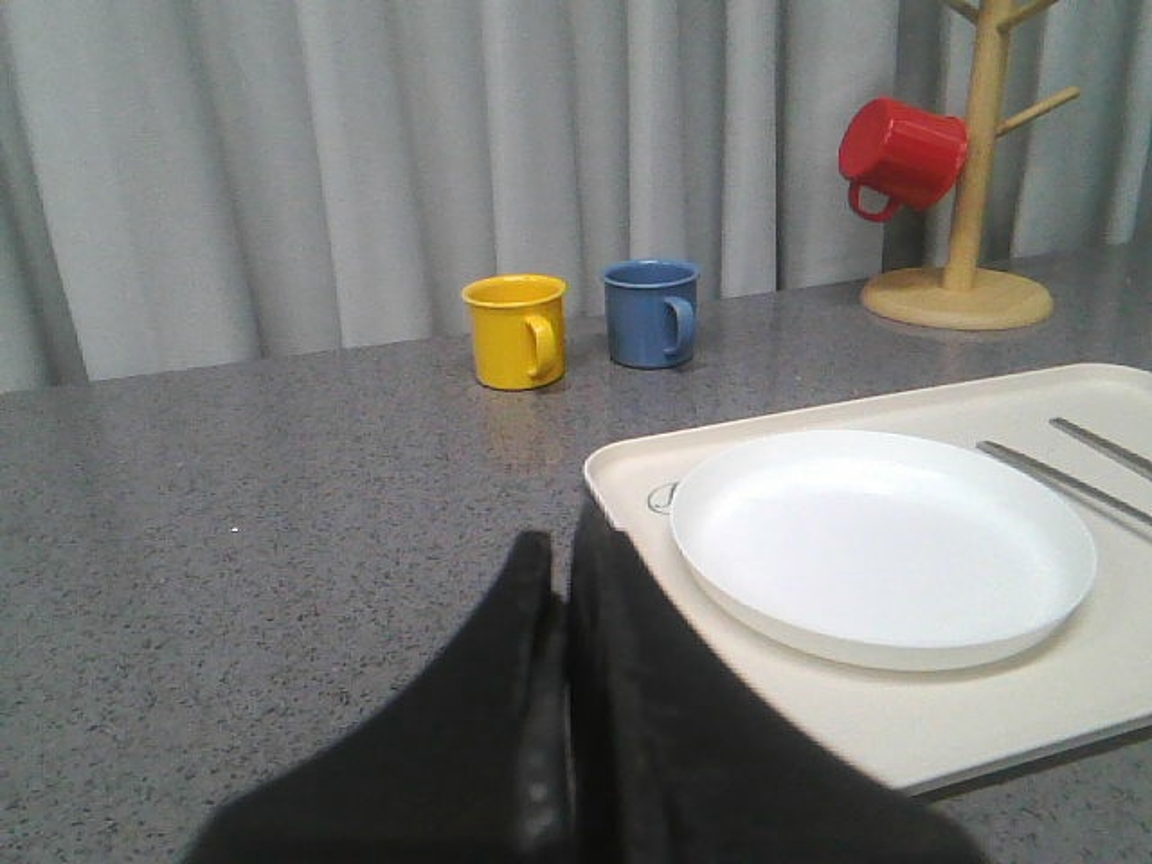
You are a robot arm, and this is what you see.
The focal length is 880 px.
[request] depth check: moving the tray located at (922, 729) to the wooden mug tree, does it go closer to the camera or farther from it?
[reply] Farther.
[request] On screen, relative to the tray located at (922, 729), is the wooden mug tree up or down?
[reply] Up.
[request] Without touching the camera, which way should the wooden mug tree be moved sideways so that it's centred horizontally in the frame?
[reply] Left.
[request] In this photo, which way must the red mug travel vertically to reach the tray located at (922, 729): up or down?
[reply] Down.
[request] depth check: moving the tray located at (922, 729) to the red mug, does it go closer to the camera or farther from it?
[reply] Farther.
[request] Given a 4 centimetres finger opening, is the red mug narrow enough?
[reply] No.
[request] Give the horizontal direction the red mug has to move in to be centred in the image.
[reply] Left.
